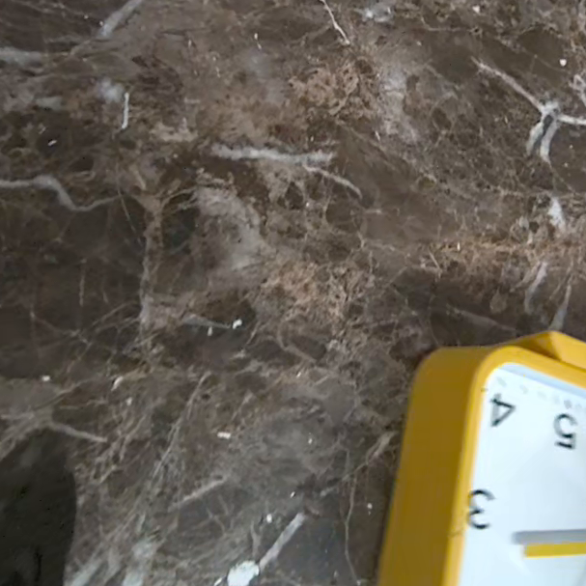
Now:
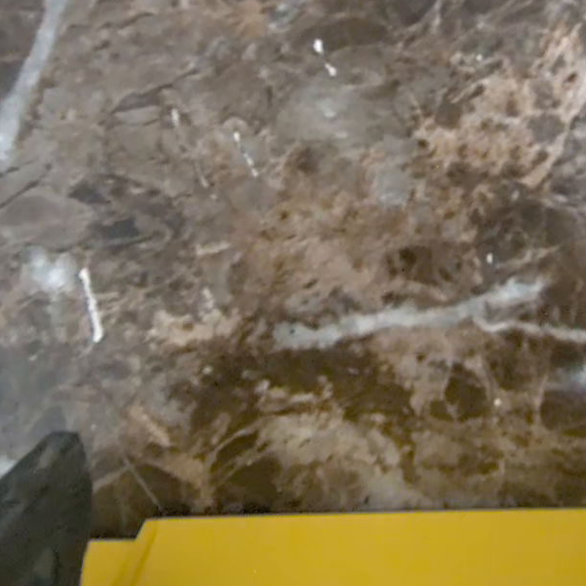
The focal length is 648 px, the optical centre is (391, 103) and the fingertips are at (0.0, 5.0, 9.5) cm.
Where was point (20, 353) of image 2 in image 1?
[80, 124]
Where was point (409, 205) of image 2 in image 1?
[282, 107]
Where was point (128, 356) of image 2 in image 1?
[137, 139]
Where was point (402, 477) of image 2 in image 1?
[258, 232]
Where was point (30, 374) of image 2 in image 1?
[81, 135]
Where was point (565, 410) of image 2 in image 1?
[336, 215]
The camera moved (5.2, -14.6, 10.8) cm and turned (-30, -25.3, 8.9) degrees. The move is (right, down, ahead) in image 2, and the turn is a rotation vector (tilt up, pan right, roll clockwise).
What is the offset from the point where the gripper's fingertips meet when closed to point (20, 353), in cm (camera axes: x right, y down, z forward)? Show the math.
Match in image 1: (80, 124)
Lens distortion: small
Without the rotation = (80, 124) rotated by (30, 25.3, -8.9) degrees = (356, -202)
Disparity in y = -202 - 353 = -555 px
Pixels from centre = -202 - 103 = -305 px
Depth = (focal length · move down - pixels from centre · move ahead) / disparity = (648 · (-14.6) - (-305) · 10.8) / (-555) = (-9460.8 - (-3294)) / (-555) = -6166.8 / (-555) = 11.1 cm
Right of the camera ≈ -6.4 cm
Down from the camera ≈ 4.0 cm
From the fingertips = (right, down, depth) - fingertips = (-6.4, 4.0, 11.1) - (0.0, 5.0, 9.5) = (-6.4, -1.0, 1.6) cm
Between the fingers? no
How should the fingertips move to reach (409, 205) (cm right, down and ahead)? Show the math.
Match in image 1: (282, 107)
Lens distortion: small
Without the rotation = (282, 107) rotated by (30, 25.3, -8.9) degrees = (557, -280)
Disparity in y = -280 - 205 = -485 px
Pixels from centre = -280 - 103 = -383 px
Depth = (focal length · move down - pixels from centre · move ahead) / disparity = (648 · (-14.6) - (-383) · 10.8) / (-485) = (-9460.8 - (-4136.4)) / (-485) = -5324.4 / (-485) = 11.0 cm
Right of the camera = (x - centre x) · depth / focal length = (409 - 391) · 11.0 / 648 = 0.3 cm
Down from the camera = (y - centre y) · depth / focal length = (205 - 103) · 11.0 / 648 = 1.7 cm
From the fingertips = (right, down, depth) - fingertips = (0.3, 1.7, 11.0) - (0.0, 5.0, 9.5) = (0.3, -3.3, 1.5) cm
Between the fingers? no
